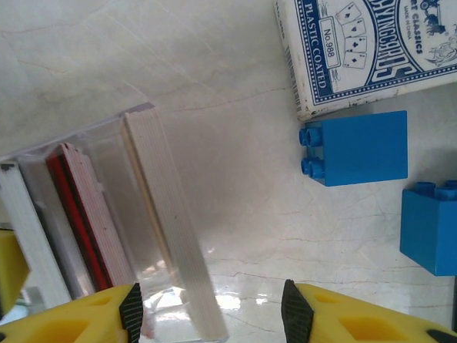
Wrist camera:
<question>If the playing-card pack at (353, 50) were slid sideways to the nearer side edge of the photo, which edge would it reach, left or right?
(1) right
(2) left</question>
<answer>(1)</answer>
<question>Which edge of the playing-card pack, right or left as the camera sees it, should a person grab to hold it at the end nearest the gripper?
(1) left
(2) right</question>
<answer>(1)</answer>
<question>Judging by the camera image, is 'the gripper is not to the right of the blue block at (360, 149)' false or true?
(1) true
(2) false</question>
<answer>(1)</answer>
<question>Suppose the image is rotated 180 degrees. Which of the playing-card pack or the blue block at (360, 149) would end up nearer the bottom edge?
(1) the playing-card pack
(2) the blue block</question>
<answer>(1)</answer>
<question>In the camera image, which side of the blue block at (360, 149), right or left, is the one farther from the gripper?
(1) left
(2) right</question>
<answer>(2)</answer>
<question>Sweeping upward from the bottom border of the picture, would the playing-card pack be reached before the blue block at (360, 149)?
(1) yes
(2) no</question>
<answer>(2)</answer>
